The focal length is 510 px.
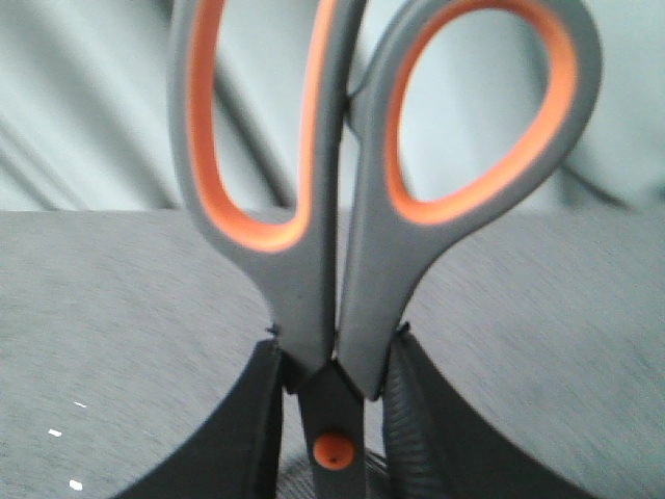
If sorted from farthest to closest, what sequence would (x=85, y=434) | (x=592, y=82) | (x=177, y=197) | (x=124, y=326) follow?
1. (x=177, y=197)
2. (x=124, y=326)
3. (x=85, y=434)
4. (x=592, y=82)

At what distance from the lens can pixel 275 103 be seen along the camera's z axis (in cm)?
43.3

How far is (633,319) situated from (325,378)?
0.32 metres

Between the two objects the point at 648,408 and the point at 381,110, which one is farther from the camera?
the point at 648,408

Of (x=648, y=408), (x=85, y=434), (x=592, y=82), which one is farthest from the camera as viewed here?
(x=85, y=434)

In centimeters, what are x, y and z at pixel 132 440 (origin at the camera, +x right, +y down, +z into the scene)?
(-15.8, 15.6, 39.8)

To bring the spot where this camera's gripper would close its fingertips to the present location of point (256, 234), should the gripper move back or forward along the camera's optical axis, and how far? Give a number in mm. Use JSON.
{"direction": "back", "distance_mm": 23}

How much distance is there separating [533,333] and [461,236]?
0.30 m

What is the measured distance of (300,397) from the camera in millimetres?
108

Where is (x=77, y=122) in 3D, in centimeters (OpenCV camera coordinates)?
(-27.0, -12.1, 53.4)

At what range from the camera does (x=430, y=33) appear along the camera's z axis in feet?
0.27

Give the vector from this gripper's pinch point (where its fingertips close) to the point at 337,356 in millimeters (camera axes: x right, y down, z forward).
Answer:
(-1, -8, -12)

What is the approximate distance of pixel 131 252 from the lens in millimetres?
575

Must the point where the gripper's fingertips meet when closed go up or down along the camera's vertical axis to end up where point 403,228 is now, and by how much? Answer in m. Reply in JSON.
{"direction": "up", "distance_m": 0.034}

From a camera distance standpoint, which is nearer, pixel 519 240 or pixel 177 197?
pixel 519 240

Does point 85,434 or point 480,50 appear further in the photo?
point 85,434

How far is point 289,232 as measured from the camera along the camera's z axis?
3.68 inches

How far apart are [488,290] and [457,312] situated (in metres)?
0.03

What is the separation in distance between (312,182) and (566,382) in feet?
1.00

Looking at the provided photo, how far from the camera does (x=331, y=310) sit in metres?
0.10

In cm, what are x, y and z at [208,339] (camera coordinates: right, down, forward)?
(-11.3, 8.9, 44.9)

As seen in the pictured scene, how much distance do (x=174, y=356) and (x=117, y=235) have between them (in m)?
0.22

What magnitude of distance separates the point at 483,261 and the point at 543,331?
79 mm

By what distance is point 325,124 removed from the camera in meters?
0.09

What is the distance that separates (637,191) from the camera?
450 mm

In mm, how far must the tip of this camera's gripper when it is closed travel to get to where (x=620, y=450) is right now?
260

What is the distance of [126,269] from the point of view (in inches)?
21.88
